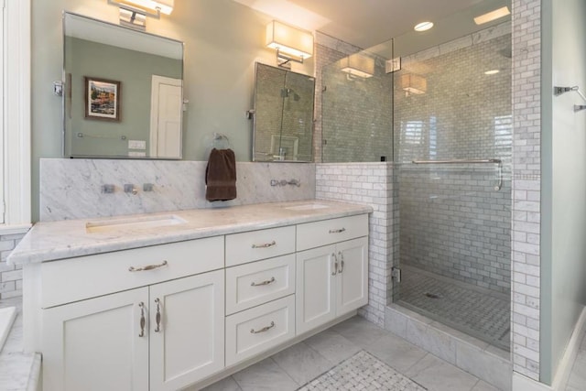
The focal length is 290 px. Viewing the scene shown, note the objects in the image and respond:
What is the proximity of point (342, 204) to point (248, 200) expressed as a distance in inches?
30.2

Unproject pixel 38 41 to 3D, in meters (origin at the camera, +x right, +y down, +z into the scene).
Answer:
(-1.36, -0.82, 1.54)

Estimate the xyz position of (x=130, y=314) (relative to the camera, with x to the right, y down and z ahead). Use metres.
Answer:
(-0.68, 0.50, 1.20)

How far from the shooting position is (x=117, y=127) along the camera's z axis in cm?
172

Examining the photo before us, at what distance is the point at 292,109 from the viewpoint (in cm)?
257

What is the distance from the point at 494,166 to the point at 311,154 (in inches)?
56.8

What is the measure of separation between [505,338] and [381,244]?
88cm

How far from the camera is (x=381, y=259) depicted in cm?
218

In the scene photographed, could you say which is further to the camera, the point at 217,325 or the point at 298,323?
the point at 298,323

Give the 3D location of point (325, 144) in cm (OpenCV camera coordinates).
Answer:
(32, -50, 281)

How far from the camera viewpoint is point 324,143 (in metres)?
2.81

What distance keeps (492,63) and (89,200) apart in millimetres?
2893

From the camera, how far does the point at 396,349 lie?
1923 mm

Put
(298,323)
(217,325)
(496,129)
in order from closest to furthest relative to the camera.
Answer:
(217,325)
(298,323)
(496,129)

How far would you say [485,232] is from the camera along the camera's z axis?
92.0 inches

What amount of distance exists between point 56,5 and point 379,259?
101 inches

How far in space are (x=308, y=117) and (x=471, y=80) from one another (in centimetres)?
142

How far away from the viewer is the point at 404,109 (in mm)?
2520

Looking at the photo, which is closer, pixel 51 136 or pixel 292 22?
pixel 51 136

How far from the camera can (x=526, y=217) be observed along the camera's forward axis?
146 cm

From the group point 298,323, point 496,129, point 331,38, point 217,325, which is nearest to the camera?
point 217,325

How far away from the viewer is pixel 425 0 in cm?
228
